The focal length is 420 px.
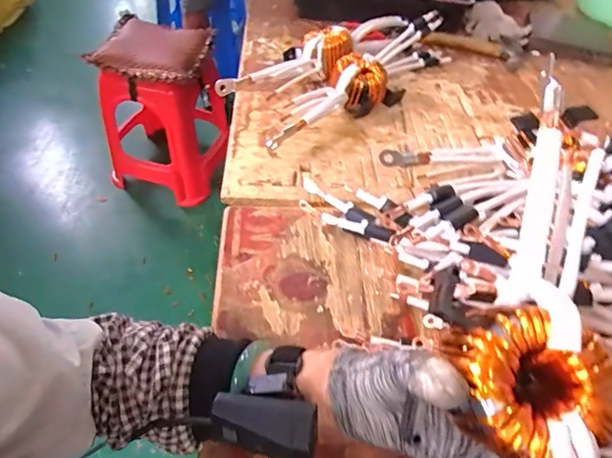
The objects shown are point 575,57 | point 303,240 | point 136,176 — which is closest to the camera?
point 303,240

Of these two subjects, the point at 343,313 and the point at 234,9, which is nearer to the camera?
the point at 343,313

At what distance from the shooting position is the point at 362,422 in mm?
284

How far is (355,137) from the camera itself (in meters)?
0.619

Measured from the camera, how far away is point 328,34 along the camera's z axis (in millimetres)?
682

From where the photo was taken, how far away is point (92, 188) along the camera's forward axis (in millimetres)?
1527

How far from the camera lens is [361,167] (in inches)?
22.27

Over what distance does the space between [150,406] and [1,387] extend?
96 millimetres

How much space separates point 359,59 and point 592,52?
1.727 ft

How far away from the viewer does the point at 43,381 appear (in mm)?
245

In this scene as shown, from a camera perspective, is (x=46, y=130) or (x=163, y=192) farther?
(x=46, y=130)

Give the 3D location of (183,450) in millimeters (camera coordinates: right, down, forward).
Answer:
(-92, 166, 310)

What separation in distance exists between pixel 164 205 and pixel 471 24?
1.095 meters

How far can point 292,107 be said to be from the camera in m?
0.579

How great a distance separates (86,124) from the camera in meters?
1.601

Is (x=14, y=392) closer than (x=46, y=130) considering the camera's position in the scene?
Yes

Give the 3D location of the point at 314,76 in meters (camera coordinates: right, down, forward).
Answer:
(0.014, -0.248, 0.678)

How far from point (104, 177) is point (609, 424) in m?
1.677

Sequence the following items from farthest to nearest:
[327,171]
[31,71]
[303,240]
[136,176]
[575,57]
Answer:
[31,71], [136,176], [575,57], [327,171], [303,240]

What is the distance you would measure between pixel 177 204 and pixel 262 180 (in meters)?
1.006

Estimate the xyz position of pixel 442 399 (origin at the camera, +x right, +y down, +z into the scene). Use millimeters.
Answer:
(68, 85, 210)

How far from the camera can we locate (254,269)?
1.457 feet

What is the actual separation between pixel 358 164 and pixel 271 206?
146 mm
